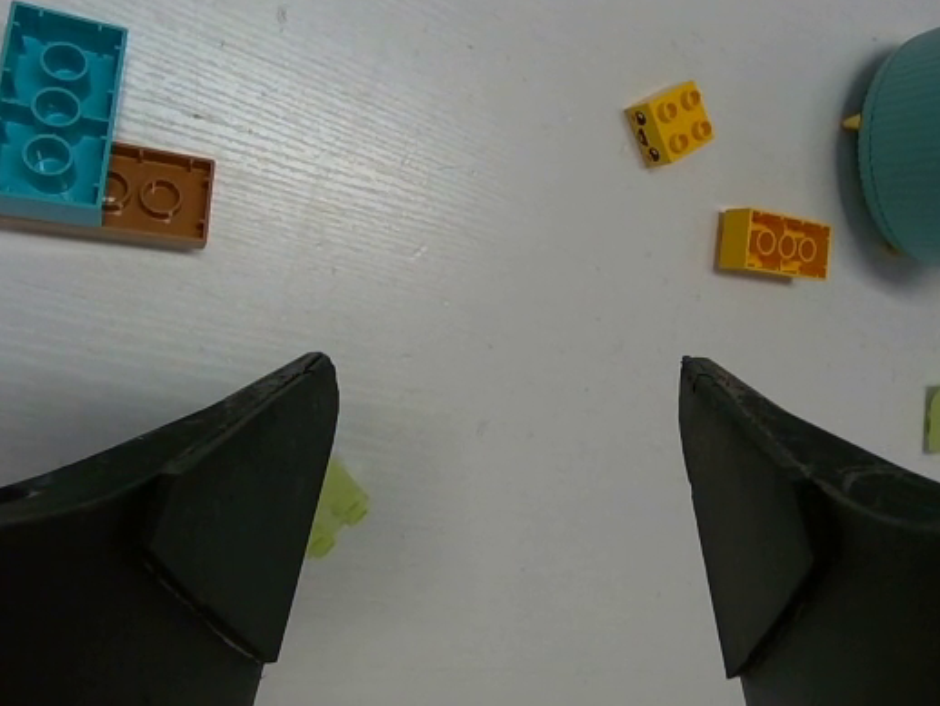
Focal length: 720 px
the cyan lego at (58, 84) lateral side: left
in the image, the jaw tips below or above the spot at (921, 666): above
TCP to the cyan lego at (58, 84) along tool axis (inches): 4.2
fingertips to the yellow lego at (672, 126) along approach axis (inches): 7.8
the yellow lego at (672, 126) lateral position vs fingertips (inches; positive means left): -2.8
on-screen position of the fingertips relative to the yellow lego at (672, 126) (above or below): below
